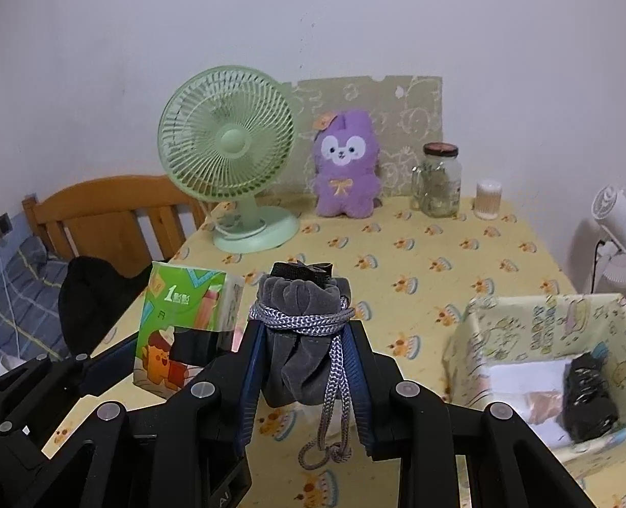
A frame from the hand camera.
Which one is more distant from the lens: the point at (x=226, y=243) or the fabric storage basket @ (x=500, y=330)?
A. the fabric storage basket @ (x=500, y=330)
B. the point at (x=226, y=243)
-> B.
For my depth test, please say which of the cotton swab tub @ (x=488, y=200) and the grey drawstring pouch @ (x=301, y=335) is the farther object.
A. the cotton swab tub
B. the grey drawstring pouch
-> A.
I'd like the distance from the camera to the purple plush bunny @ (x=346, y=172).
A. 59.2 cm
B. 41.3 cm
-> A.
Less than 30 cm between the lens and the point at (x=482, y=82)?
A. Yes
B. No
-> B.
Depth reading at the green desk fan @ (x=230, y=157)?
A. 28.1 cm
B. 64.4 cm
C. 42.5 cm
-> C.
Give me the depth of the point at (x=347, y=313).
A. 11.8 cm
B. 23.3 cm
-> A.
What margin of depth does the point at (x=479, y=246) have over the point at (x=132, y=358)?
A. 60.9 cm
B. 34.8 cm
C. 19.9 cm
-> B.
